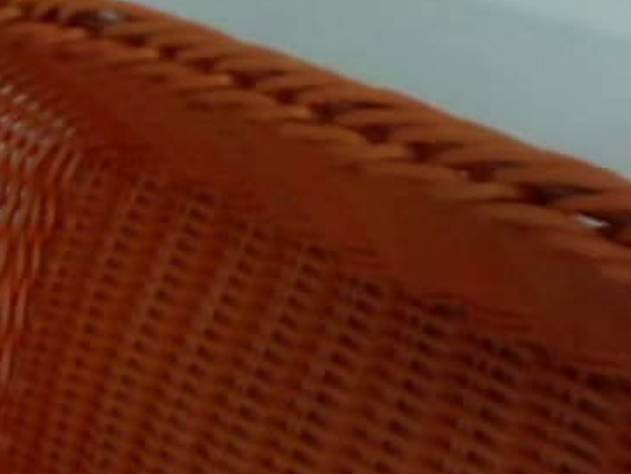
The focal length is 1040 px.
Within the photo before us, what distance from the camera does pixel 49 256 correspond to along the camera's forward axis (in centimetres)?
37.2

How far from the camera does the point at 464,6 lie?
318 mm

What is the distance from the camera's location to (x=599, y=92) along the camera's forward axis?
0.289 meters

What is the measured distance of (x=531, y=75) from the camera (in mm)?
301

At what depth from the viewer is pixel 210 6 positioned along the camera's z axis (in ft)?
1.234

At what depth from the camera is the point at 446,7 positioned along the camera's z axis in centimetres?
32.1

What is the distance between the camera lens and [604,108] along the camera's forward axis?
11.33 inches
